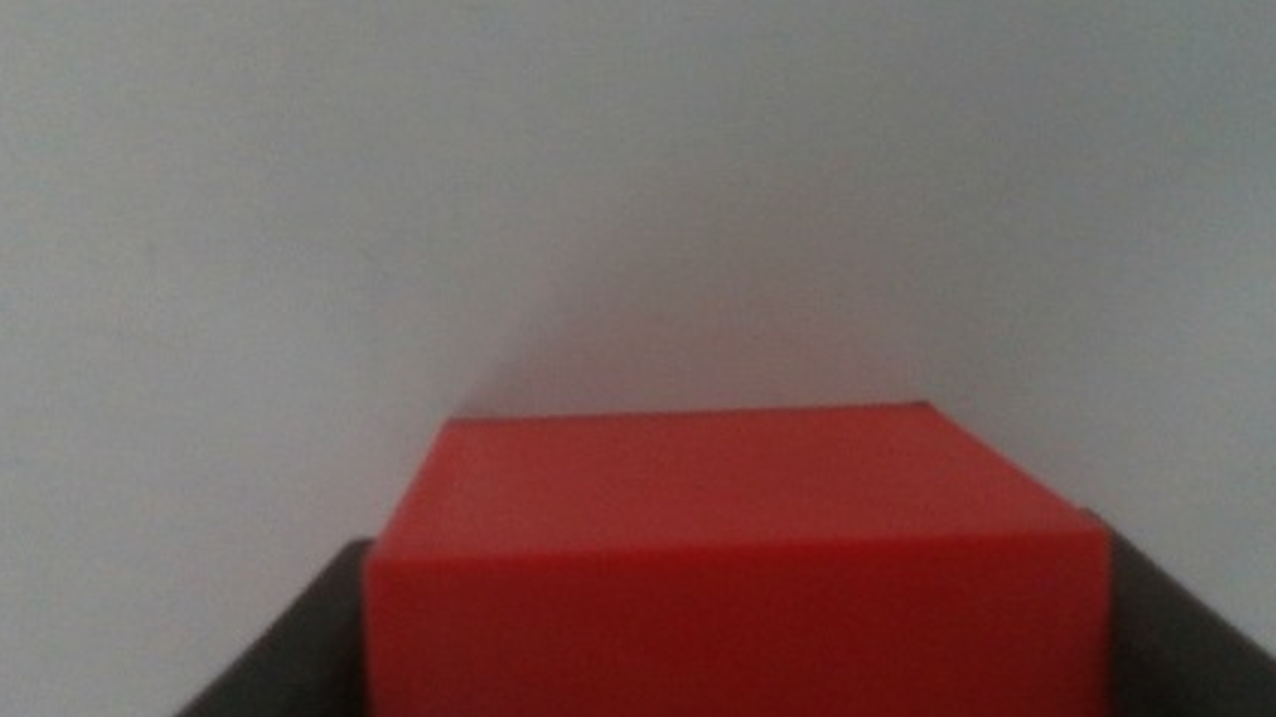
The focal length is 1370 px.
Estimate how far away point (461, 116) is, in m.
0.134
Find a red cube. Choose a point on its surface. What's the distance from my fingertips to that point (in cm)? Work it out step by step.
Where the fingertips would meet: at (750, 635), depth: about 11.9 cm
Red cube: at (742, 618), depth: about 9.4 cm
Ahead = object depth - fingertip depth = 9.4 - 11.9 = -2.5 cm
Right of the fingertips: about -0.1 cm
Down from the fingertips: about -0.7 cm
Straight-line distance = sqrt(ahead^2 + right^2 + down^2) = sqrt((-2.5)^2 + (-0.1)^2 + (-0.7)^2) = 2.6 cm
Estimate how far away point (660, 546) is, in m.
0.094
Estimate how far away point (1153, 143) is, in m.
0.140
